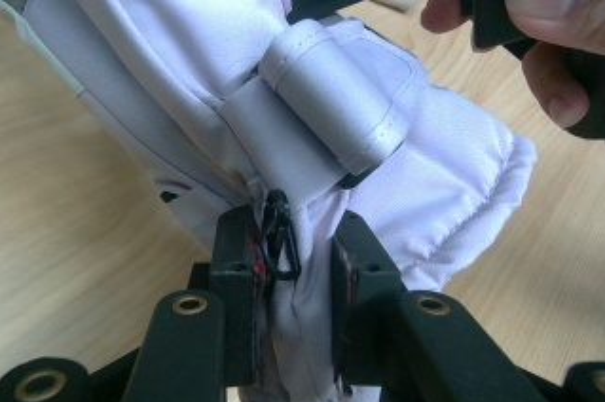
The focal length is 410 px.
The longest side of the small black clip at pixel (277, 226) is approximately 0.02 m.
